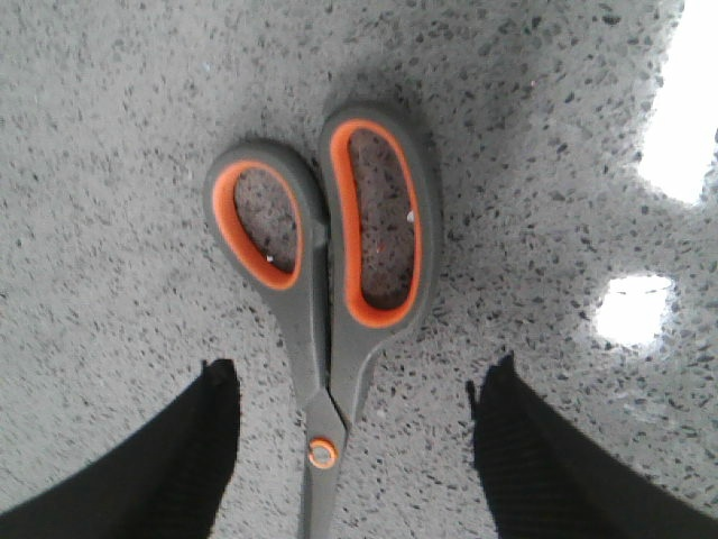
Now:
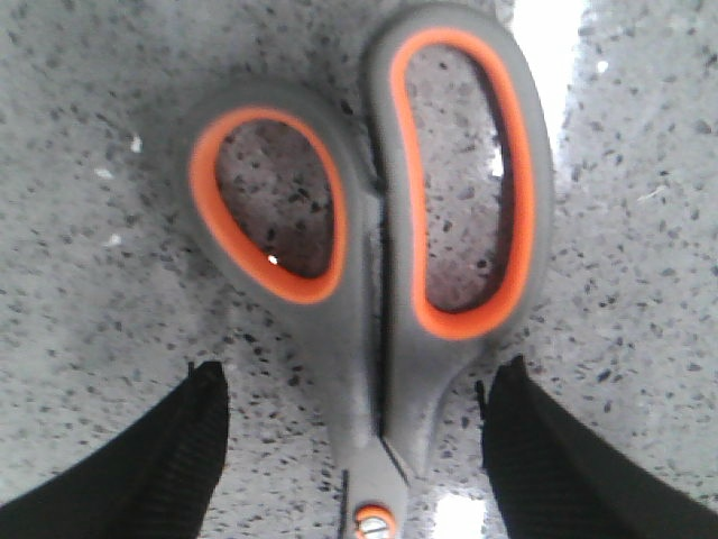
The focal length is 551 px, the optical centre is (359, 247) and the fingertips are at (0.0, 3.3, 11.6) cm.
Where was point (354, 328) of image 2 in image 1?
[308, 311]
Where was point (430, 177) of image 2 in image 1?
[367, 213]
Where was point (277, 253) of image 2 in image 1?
[271, 254]
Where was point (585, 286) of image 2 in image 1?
[476, 303]
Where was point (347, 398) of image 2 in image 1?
[305, 358]
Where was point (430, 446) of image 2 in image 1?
[360, 402]
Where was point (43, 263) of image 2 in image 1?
[134, 245]
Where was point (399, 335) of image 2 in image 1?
[336, 320]
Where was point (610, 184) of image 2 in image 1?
[491, 230]
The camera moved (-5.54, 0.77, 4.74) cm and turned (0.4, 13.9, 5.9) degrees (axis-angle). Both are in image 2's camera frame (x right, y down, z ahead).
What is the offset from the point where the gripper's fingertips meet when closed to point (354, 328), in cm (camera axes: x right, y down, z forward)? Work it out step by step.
Match in image 1: (308, 311)
Lens distortion: small
With the camera's turn undone = (308, 311) rotated by (-0.4, -13.9, -5.9) degrees = (175, 331)
Shift in x = 175 - 354 = -179 px
Pixels from centre = 175 - 359 = -184 px
Depth = (focal length × move right - pixels from centre × move ahead) / shift = (551 × (-5.54) - (-184) × 4.74) / (-179) = (-3052.54 - (-872.16)) / (-179) = -2180.38 / (-179) = 12.2 cm
Right of the camera = (x - centre x) × depth / focal length = (354 - 359) × 12.2 / 551 = -0.1 cm
Down from the camera = (y - centre y) × depth / focal length = (328 - 247) × 12.2 / 551 = 1.8 cm
From the fingertips = (right, down, depth) - fingertips = (-0.1, 1.8, 12.2) - (0.0, 3.3, 11.6) = (-0.1, -1.5, 0.6) cm
Between the fingers? maybe
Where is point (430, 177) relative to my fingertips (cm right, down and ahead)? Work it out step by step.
Match in image 1: (367, 213)
Lens distortion: small
With the camera's turn undone = (367, 213) rotated by (-0.4, -13.9, -5.9) degrees = (228, 222)
Shift in x = 228 - 430 = -202 px
Pixels from centre = 228 - 359 = -131 px
Depth = (focal length × move right - pixels from centre × move ahead) / shift = (551 × (-5.54) - (-131) × 4.74) / (-202) = (-3052.54 - (-620.94)) / (-202) = -2431.6 / (-202) = 12.0 cm
Right of the camera = (x - centre x) × depth / focal length = (430 - 359) × 12.0 / 551 = 1.5 cm
Down from the camera = (y - centre y) × depth / focal length = (177 - 247) × 12.0 / 551 = -1.5 cm
From the fingertips = (right, down, depth) - fingertips = (1.5, -1.5, 12.0) - (0.0, 3.3, 11.6) = (1.5, -4.8, 0.4) cm
Between the fingers? no
